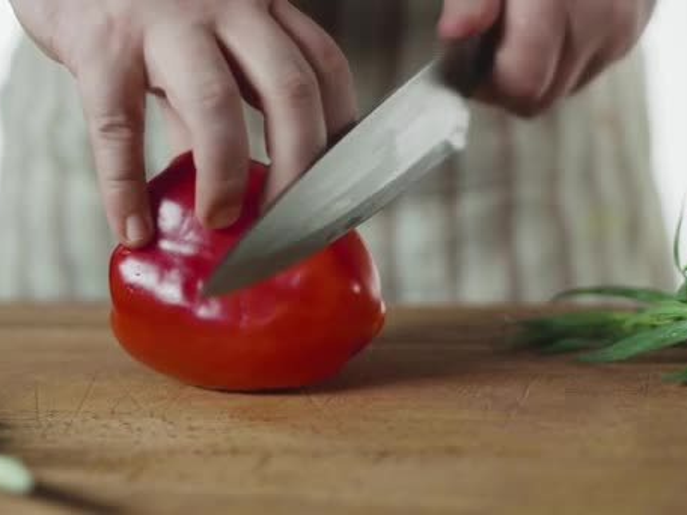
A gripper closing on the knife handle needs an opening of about 2.1 cm.
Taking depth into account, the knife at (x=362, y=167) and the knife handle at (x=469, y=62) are 7.7 cm apart.
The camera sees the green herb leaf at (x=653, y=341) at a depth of 66.0 cm.
